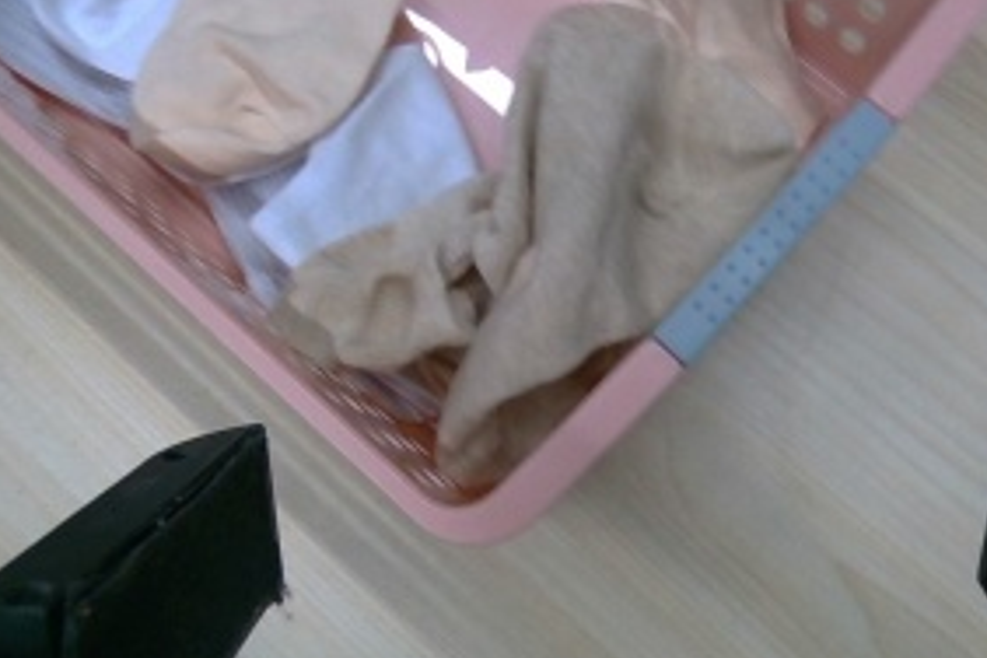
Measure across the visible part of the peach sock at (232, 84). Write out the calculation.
Physical size ≈ 7.9 cm
Edges: (134, 84), (365, 84)
Size in the image = 365 - 134 = 231 px
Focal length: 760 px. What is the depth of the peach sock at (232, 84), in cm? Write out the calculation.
Distance = focal length · physical size / size in the image = 760 · 7.9 / 231 = 26.0 cm
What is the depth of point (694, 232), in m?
0.22
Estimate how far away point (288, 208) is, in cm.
22.7
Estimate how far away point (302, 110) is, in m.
0.24
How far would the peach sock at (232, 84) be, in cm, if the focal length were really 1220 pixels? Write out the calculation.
Distance = focal length · physical size / size in the image = 1220 · 7.9 / 231 = 41.7 cm
